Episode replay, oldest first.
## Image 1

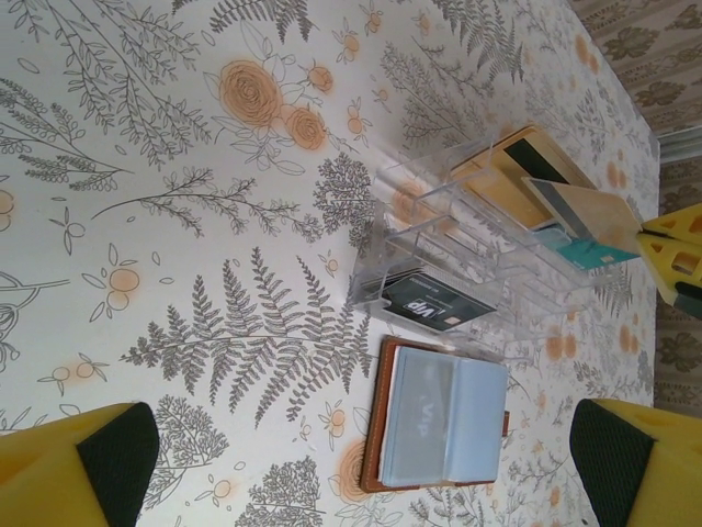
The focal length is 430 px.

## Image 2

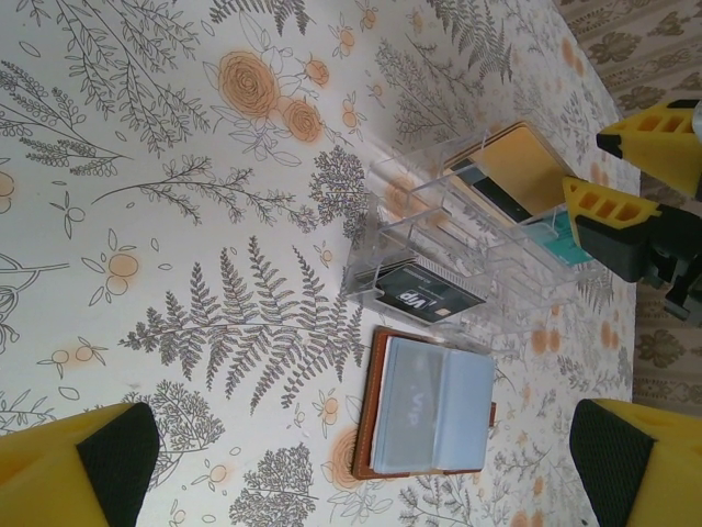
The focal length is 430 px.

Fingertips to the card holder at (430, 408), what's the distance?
The distance separating the card holder at (430, 408) from the fingertips is 25.9 cm.
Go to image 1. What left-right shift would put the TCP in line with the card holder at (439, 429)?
In the left-right direction, the card holder at (439, 429) is displaced from the claw by 6.2 cm right.
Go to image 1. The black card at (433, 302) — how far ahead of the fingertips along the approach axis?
The fingertips would draw level with the black card at (433, 302) after a forward move of 18.1 cm.
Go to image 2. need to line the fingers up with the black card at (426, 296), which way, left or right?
To center on the black card at (426, 296), the arm must translate right.
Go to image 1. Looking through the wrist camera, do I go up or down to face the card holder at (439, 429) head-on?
Per the wrist feed, pointing the jaws at the card holder at (439, 429) needs a move down.
